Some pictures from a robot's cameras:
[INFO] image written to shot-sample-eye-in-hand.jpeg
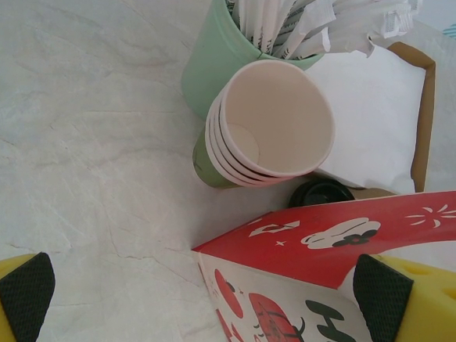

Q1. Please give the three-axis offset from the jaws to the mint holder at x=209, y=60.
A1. 0.8 cm right; 2.7 cm up; 22.3 cm forward.

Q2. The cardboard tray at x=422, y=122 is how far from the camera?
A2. 39.7 cm.

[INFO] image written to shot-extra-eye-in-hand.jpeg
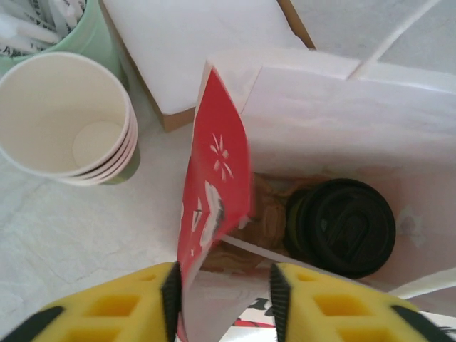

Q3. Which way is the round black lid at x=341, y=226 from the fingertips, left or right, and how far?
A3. 10.1 cm right.

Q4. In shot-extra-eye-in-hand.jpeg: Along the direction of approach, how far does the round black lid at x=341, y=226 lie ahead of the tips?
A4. 12.7 cm.

